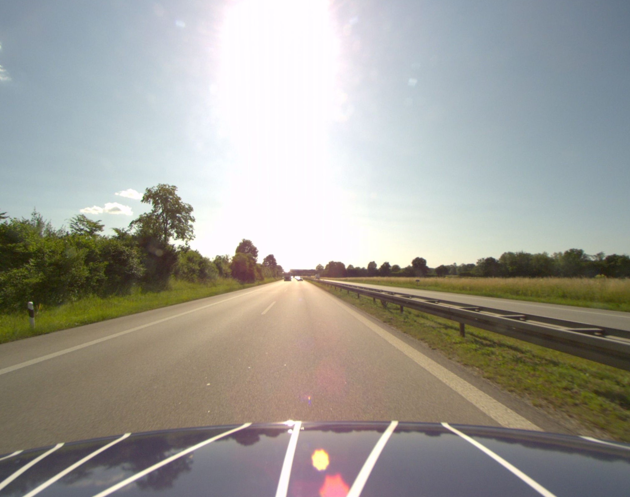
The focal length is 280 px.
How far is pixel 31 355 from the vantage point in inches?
236

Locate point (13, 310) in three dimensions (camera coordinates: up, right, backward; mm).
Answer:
(-2553, -12563, -10818)

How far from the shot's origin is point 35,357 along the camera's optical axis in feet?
19.0

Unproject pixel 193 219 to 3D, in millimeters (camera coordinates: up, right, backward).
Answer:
(3262, -14463, -32873)

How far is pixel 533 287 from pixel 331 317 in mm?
23256

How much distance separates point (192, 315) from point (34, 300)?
7277 millimetres

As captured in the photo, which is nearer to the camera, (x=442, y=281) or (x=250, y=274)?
(x=442, y=281)

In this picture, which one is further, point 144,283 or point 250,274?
point 250,274

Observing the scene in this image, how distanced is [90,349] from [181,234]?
27.0 metres

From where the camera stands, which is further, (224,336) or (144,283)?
(144,283)

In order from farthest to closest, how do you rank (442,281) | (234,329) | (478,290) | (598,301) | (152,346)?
(442,281), (478,290), (598,301), (234,329), (152,346)

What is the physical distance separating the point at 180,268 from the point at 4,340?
2503 centimetres

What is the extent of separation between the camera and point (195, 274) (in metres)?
33.7

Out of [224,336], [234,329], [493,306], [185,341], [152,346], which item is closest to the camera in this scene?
[152,346]

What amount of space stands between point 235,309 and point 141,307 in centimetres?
534

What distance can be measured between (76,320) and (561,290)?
30444 mm

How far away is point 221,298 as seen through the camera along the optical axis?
71.5 ft

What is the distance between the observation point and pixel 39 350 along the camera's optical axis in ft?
21.1

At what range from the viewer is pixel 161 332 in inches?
332

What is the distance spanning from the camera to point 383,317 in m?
10.3

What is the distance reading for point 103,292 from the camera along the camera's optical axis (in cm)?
1664

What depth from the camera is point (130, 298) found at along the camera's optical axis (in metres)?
18.1

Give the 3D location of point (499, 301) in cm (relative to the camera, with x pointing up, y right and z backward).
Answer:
(-356, 1192, -1925)
